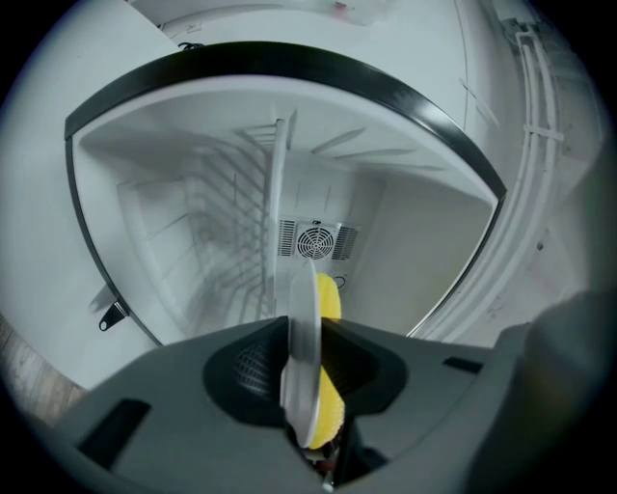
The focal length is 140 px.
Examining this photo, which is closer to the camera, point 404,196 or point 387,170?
point 387,170

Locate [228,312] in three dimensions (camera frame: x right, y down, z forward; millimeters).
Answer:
(-194, 160, 312)

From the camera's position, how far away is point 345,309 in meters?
0.39

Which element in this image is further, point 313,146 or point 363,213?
point 363,213

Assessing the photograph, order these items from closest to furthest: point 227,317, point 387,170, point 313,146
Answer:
point 313,146 → point 387,170 → point 227,317

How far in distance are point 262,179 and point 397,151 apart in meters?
0.22

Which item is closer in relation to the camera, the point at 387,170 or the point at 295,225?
the point at 387,170

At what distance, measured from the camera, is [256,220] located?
0.926 ft

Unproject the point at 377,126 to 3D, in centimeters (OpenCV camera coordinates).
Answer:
(3.8, -6.5, 6.1)

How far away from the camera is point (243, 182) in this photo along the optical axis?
242 millimetres

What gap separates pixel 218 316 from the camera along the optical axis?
293mm

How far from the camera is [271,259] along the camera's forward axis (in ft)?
0.43

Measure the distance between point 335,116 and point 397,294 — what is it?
28.4 cm

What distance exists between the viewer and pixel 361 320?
33.4 centimetres

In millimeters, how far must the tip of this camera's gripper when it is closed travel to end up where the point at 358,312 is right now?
296

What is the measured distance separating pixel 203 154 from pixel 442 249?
0.41 meters

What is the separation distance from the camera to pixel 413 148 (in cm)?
7.2

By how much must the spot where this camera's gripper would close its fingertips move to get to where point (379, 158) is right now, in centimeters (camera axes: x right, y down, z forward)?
(7.0, -14.9, 2.4)

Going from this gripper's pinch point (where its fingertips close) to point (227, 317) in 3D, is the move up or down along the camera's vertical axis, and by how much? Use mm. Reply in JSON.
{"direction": "down", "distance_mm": 115}

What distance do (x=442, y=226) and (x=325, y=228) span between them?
21.2 cm

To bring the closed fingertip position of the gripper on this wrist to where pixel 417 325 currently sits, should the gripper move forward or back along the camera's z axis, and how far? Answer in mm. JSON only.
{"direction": "forward", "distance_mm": 81}

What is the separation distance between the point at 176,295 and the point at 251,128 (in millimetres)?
267

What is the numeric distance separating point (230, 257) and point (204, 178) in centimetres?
17.7

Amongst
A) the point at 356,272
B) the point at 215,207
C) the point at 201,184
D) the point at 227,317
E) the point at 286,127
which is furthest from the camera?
the point at 356,272

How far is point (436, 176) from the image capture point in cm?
11.3

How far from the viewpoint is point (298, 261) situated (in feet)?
1.14

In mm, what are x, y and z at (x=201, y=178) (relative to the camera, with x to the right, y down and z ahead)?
(-197, -126, 218)
